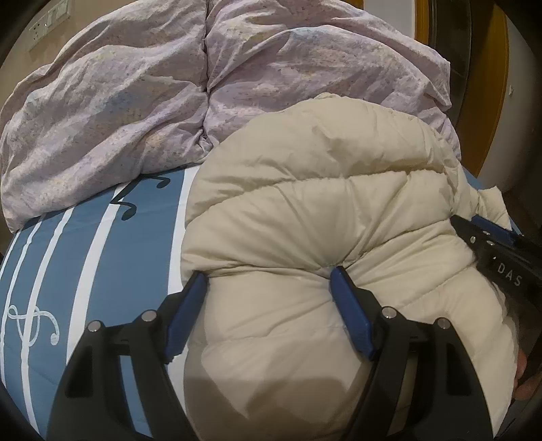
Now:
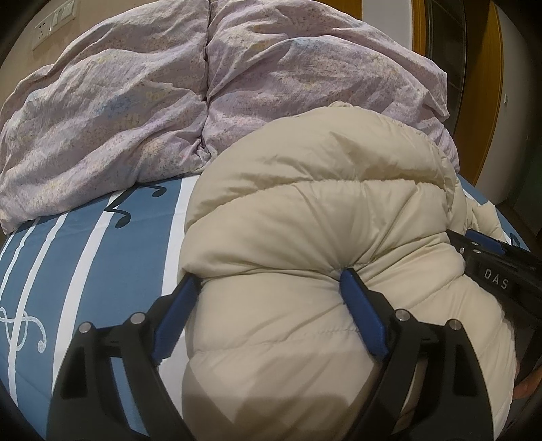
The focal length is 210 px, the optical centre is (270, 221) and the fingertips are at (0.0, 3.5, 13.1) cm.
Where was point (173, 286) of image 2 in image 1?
[178, 279]
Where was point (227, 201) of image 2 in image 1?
[218, 202]
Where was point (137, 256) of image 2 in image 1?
[144, 248]
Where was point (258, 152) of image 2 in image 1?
[243, 154]
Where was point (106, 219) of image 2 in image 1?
[112, 211]
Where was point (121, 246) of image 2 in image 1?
[128, 238]
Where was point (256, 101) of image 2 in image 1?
[256, 92]
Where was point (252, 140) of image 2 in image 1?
[237, 140]
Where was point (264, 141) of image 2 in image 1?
[249, 141]
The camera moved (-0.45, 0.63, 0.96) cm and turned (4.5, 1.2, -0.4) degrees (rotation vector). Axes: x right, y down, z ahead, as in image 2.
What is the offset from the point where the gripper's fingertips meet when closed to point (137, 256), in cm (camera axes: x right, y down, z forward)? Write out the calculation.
Match in image 1: (144, 248)
Lens distortion: too large to triangulate
Depth by eye ≈ 18.5 cm
Right of the camera ≈ -13.9 cm
Down from the camera ≈ 3.7 cm
From the fingertips = (right, down, depth) - fingertips = (-13.9, 3.7, 18.5) - (0.0, 3.5, 13.1) = (-13.9, 0.2, 5.4) cm
Between the fingers? no
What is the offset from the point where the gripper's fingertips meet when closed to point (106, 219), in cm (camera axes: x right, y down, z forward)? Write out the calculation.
Match in image 1: (112, 211)
Lens distortion: too large to triangulate
Depth by eye ≈ 23.0 cm
Right of the camera ≈ -23.2 cm
Down from the camera ≈ -0.3 cm
From the fingertips = (right, down, depth) - fingertips = (-23.2, -0.3, 23.0) - (0.0, 3.5, 13.1) = (-23.2, -3.8, 9.9) cm
Between the fingers? no
